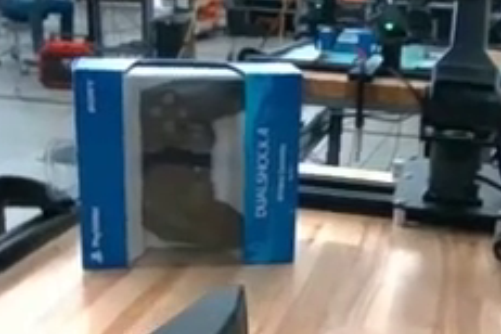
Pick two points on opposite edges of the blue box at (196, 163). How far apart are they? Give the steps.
Physical size ≈ 17.4 cm
Opposite edges: (79, 163), (298, 163)
Apparent size = 298 - 79 = 219 px
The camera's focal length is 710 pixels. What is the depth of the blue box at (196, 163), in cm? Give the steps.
Distance from the camera = focal length · physical size / apparent size = 710 · 17.4 / 219 = 56.4 cm
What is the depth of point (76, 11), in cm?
492.1
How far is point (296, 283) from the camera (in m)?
0.579
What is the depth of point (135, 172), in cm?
56.8
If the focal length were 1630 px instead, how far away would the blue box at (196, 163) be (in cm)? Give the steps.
Distance from the camera = focal length · physical size / apparent size = 1630 · 17.4 / 219 = 129.5 cm
